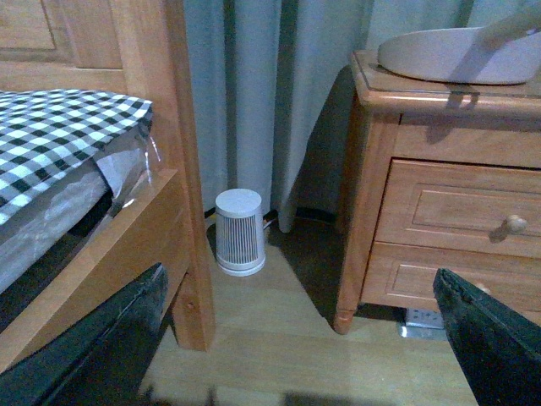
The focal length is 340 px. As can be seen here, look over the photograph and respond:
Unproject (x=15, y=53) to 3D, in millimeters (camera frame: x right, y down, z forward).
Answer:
(-303, -183, 398)

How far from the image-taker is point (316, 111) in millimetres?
811

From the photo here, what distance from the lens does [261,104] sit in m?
0.775

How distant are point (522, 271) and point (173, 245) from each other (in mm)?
514

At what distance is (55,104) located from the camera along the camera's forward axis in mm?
331

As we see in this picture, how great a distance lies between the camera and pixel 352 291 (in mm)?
610

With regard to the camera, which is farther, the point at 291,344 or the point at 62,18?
the point at 291,344

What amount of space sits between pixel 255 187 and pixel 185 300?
39.2cm

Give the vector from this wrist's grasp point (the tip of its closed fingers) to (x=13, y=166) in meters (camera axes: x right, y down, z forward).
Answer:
(-0.189, -0.051, 0.133)

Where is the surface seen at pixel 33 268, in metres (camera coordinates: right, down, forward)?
(-0.191, 0.049, 0.270)

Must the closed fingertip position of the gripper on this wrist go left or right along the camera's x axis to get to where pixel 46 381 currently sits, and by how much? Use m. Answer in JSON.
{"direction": "left", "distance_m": 0.049}

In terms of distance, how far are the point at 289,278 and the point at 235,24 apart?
1.895 feet

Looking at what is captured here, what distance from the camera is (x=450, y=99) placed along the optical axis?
0.399 m

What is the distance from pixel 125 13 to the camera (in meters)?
0.348

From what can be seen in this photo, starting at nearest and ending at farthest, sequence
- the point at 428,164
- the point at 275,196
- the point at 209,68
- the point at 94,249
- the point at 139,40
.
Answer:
the point at 94,249, the point at 139,40, the point at 428,164, the point at 209,68, the point at 275,196

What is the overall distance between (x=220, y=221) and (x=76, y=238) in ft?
1.666

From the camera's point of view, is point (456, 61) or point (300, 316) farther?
point (300, 316)

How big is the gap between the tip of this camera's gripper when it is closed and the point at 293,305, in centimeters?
68.6

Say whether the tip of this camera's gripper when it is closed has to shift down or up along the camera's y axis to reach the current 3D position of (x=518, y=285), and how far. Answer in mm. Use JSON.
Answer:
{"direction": "down", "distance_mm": 99}

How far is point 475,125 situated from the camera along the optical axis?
418 millimetres

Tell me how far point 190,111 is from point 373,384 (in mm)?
558

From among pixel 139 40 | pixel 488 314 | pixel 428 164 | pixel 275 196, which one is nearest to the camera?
pixel 488 314

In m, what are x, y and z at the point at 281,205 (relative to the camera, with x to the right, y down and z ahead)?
(0.033, -0.005, 0.950)

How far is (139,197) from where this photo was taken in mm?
371

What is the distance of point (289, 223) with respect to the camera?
972mm

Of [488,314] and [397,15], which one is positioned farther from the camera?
[397,15]

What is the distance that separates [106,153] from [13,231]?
114 mm
